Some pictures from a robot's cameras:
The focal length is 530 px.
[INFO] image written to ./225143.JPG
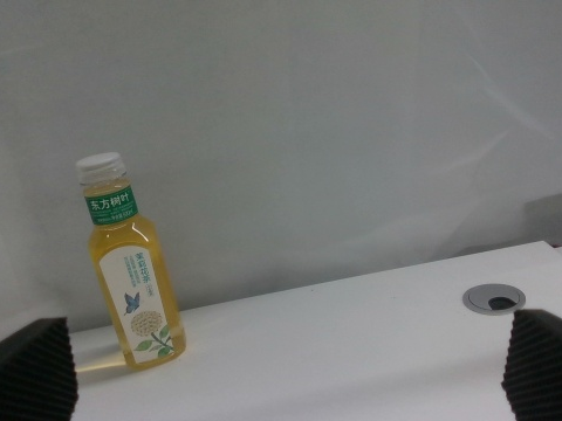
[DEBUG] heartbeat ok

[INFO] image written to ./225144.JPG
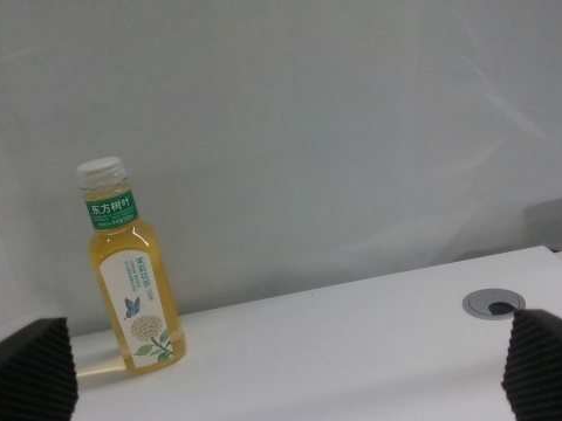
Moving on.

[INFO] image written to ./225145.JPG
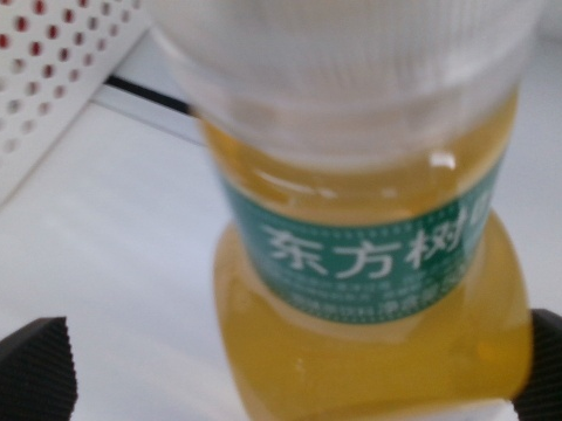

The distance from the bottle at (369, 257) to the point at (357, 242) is 1.1 centimetres.
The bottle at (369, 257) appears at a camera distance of 26.7 centimetres.
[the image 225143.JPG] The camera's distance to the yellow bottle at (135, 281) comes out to 49.3 centimetres.
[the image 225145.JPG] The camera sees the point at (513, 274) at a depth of 25.4 centimetres.
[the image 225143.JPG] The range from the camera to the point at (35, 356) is 10.6 centimetres.
